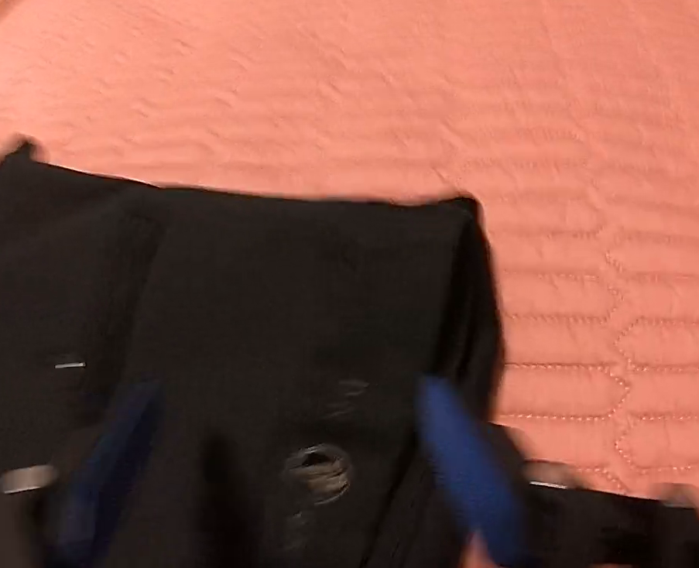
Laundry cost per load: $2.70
Q: Find the distance between pixel <411, 353> and the salmon quilted bedspread @ <560, 100>.
A: Approx. 10.8 cm
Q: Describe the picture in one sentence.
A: A black fabric item lies on a salmon quilted cover, with two blue gripper fingertips reaching in from the bottom of the view.
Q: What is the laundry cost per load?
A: The laundry cost is $2.70 per load.
Q: Which is the more faraway one, the salmon quilted bedspread @ <560, 100> or pixel <611, 422>?
A: The salmon quilted bedspread @ <560, 100>
Q: How far off is pixel <360, 240> from whoever took this picture?
A: Approx. 14.1 cm
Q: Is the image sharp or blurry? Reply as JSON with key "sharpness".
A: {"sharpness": "blurry"}
